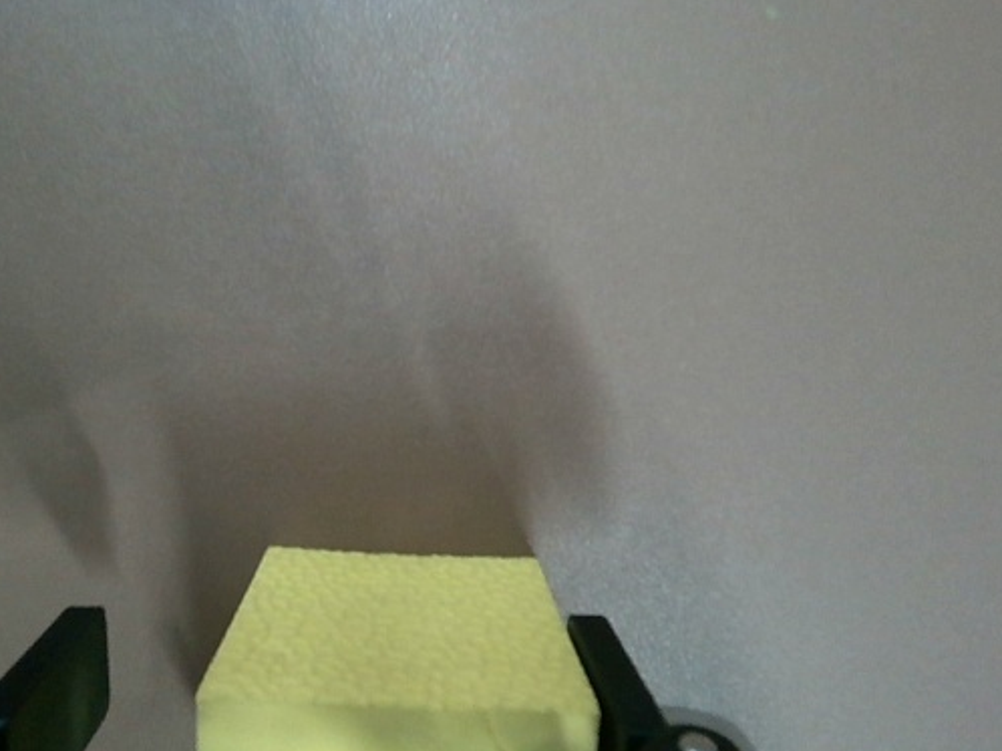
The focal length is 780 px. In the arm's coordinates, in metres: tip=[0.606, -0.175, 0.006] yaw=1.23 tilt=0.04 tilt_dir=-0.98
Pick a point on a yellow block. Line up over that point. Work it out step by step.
Yellow block: pixel (405, 693)
Where the gripper would land: (337, 653)
Gap right in the image ~ 0.014 m
Gap up in the image ~ 0.017 m (as if seen from straight overhead; perspective puts the point's pixel below the landing spot)
Image right, in the arm's axes = (cos(yaw), sin(yaw)) = (cos(1.23), sin(1.23)) = (0.334, 0.942)
Image up, in the arm's axes = (-sin(yaw), cos(yaw)) = (-0.942, 0.334)
Move = gap right * image right + gap up * image up = 0.014 * (0.334, 0.942) + 0.017 * (-0.942, 0.334) = (-0.011, 0.019) m
Target = tip + move = (0.606, -0.175) + (-0.011, 0.019) = (0.595, -0.156) m
Length of the move = sqrt((-0.011)**2 + 0.019**2) = 0.022 m
Lined up to begin with (within 0.02 m)? 0.022 >= 0.02, so no
